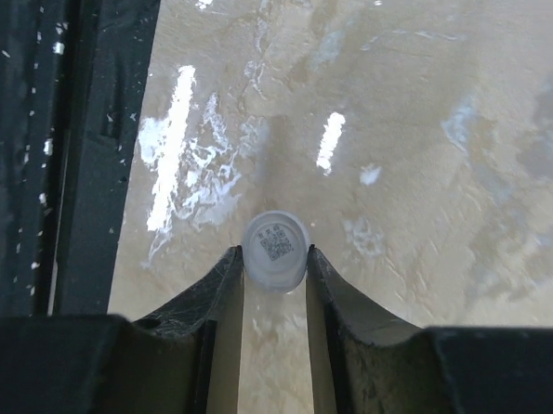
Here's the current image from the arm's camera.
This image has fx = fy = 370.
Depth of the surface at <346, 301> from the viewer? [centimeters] 9.0 cm
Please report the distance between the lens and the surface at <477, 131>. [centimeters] 17.0 cm
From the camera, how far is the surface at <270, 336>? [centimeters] 19.2 cm
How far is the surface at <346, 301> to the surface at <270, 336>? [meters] 0.113 m
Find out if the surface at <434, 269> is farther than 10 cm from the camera yes
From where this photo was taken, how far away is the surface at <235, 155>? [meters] 0.168 m
